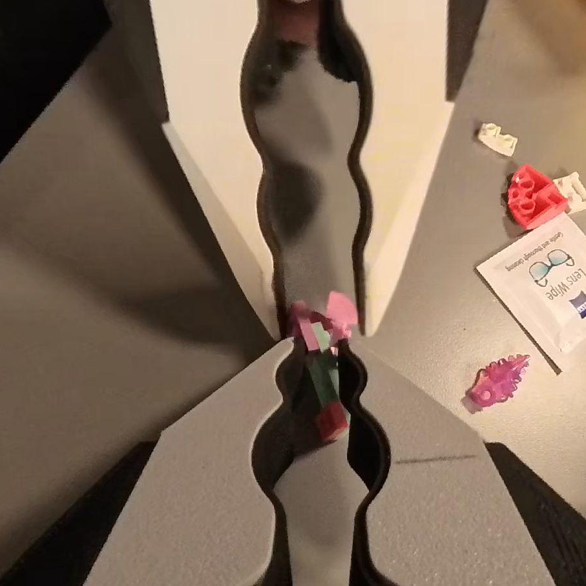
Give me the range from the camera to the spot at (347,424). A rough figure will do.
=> approx. 0.14 m
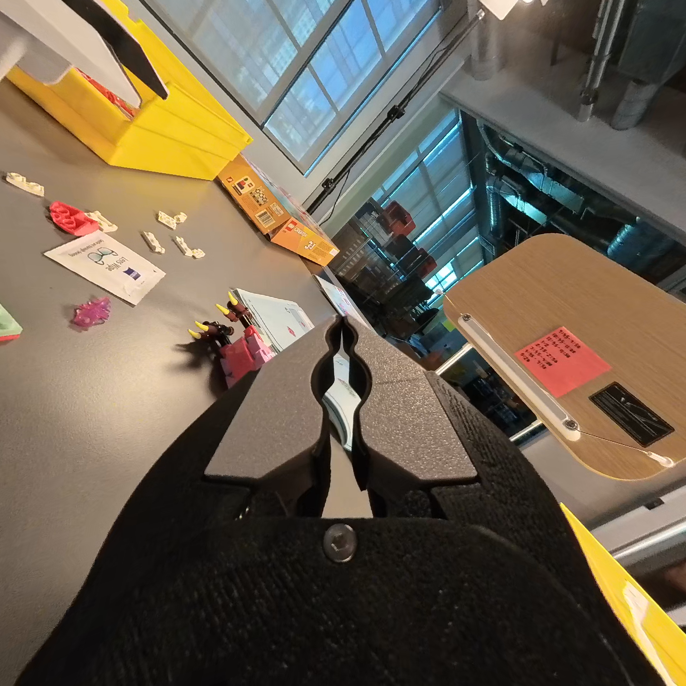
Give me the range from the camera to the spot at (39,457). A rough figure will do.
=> approx. 0.11 m
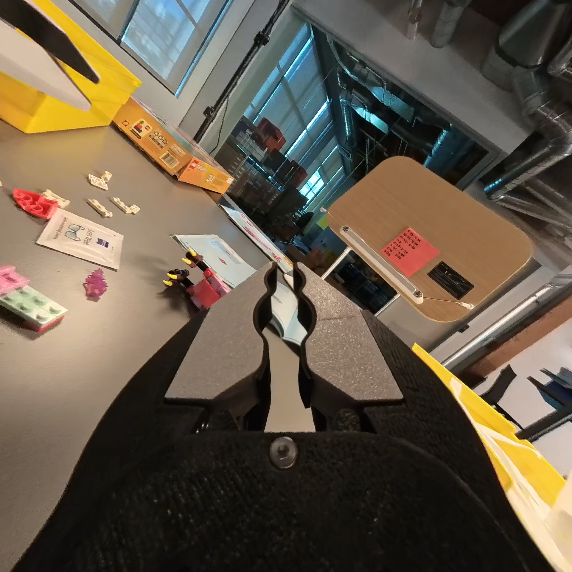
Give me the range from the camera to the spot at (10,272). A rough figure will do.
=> approx. 0.13 m
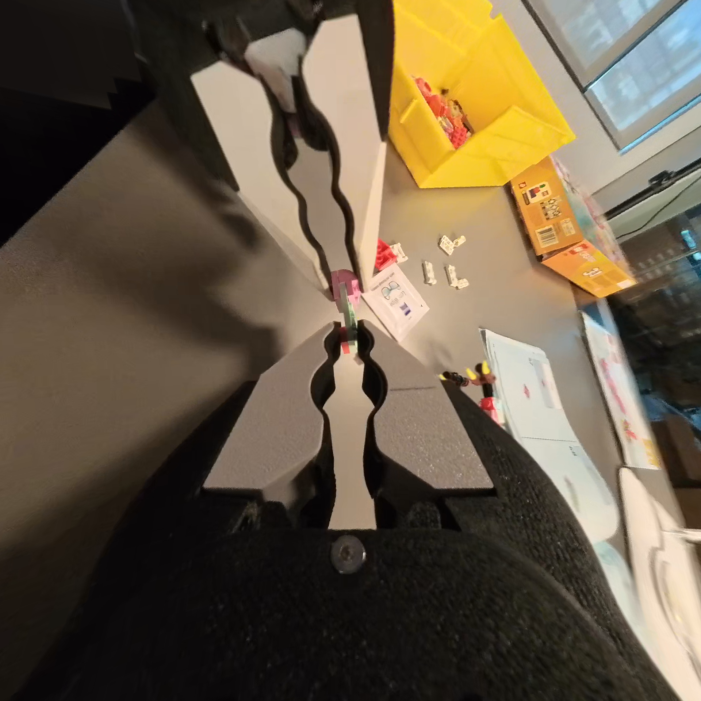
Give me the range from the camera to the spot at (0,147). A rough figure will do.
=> approx. 0.14 m
